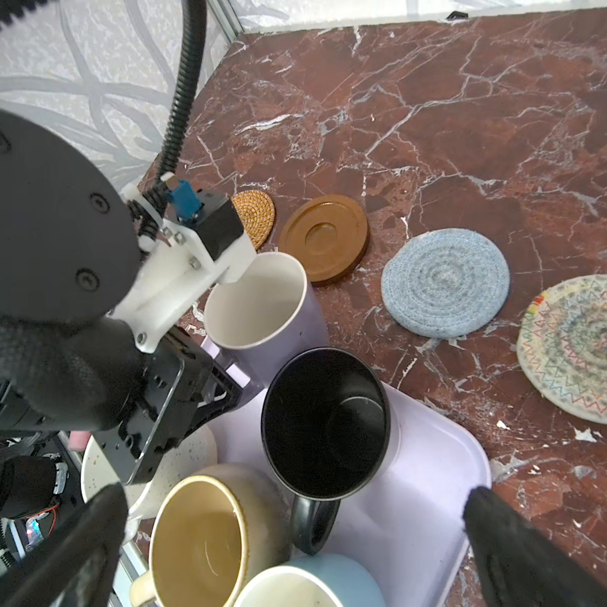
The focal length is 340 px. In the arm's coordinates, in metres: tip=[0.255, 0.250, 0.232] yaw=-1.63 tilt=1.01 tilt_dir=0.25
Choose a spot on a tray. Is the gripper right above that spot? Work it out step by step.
Tray: at (422, 473)
Going straight down, the gripper lands at: (409, 493)
Error right in the image: about 0.012 m
Error up in the image: about 0.014 m
Image right, in the arm's axes = (cos(yaw), sin(yaw)) = (cos(-1.63), sin(-1.63)) = (-0.059, -0.998)
Image up, in the arm's axes = (-sin(yaw), cos(yaw)) = (0.998, -0.059)
Move = error right * image right + error up * image up = 0.012 * (-0.059, -0.998) + 0.014 * (0.998, -0.059) = (0.013, -0.013) m
Goal = tip + move = (0.255, 0.250) + (0.013, -0.013) = (0.268, 0.237) m
Distance to move = sqrt(0.013^2 + (-0.013)^2) = 0.018 m
Lined up (within 0.02 m)? 0.018 < 0.02, so yes
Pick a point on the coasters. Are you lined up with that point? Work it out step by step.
Coasters: at (445, 281)
Going straight down, the gripper lands at: (409, 493)
Error right in the image: about 0.059 m
Error up in the image: about 0.164 m
Image right, in the arm's axes = (cos(yaw), sin(yaw)) = (cos(-1.63), sin(-1.63)) = (-0.059, -0.998)
Image up, in the arm's axes = (-sin(yaw), cos(yaw)) = (0.998, -0.059)
Move = error right * image right + error up * image up = 0.059 * (-0.059, -0.998) + 0.164 * (0.998, -0.059) = (0.160, -0.069) m
Goal = tip + move = (0.255, 0.250) + (0.160, -0.069) = (0.415, 0.181) m
Distance to move = sqrt(0.160^2 + (-0.069)^2) = 0.174 m
Lined up (within 0.02 m)? 0.174 >= 0.02, so no
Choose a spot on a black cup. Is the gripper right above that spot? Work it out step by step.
Black cup: at (324, 420)
Going straight down, the gripper lands at: (409, 493)
Error right in the image: about -0.063 m
Error up in the image: about 0.056 m
Image right, in the arm's axes = (cos(yaw), sin(yaw)) = (cos(-1.63), sin(-1.63)) = (-0.059, -0.998)
Image up, in the arm's axes = (-sin(yaw), cos(yaw)) = (0.998, -0.059)
Move = error right * image right + error up * image up = -0.063 * (-0.059, -0.998) + 0.056 * (0.998, -0.059) = (0.060, 0.060) m
Goal = tip + move = (0.255, 0.250) + (0.060, 0.060) = (0.315, 0.310) m
Distance to move = sqrt(0.060^2 + 0.060^2) = 0.085 m
Lined up (within 0.02 m)? 0.085 >= 0.02, so no
